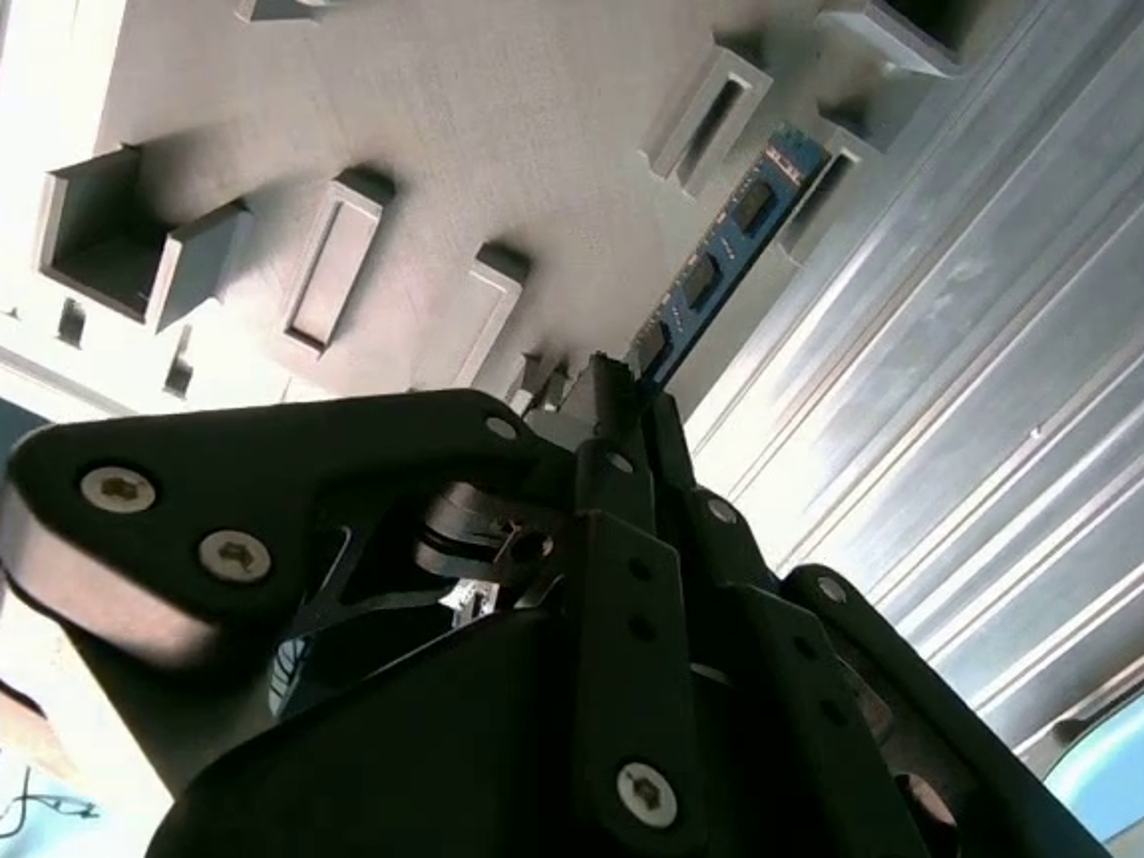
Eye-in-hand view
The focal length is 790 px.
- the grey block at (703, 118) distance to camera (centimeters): 20.4
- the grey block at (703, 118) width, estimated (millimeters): 21
